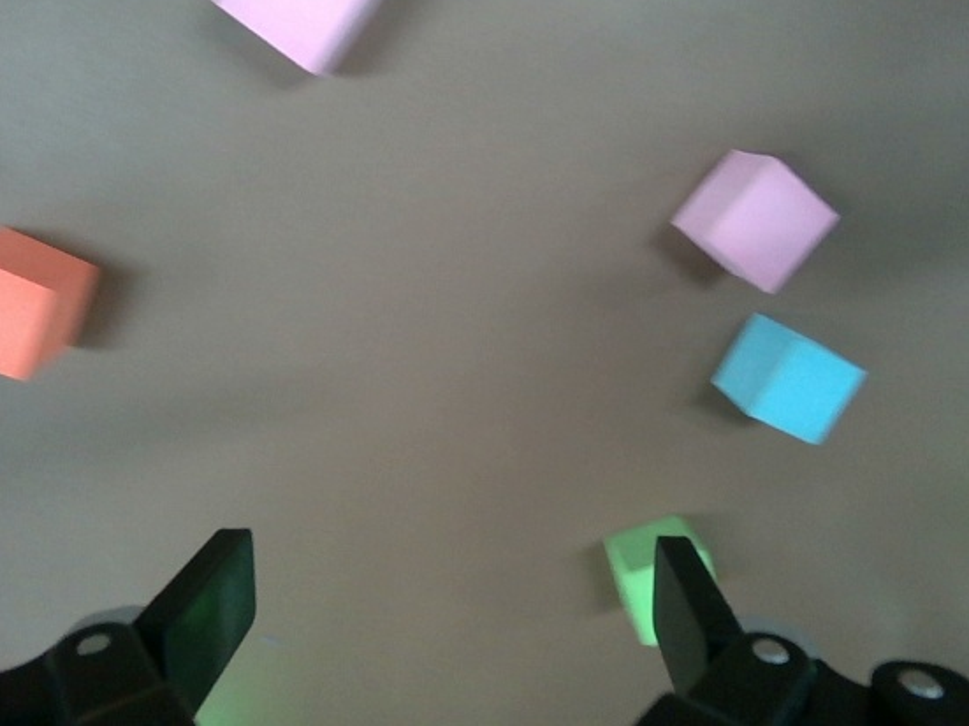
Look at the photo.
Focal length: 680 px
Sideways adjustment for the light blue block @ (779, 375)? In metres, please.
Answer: 0.197 m to the right
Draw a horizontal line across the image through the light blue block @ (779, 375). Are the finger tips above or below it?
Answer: below
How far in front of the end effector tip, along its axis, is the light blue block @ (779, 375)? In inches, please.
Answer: 11.3 in
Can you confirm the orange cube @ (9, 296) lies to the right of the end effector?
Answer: no
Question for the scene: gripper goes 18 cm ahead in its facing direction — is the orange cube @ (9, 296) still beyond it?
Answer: yes
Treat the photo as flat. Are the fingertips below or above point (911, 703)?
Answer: above
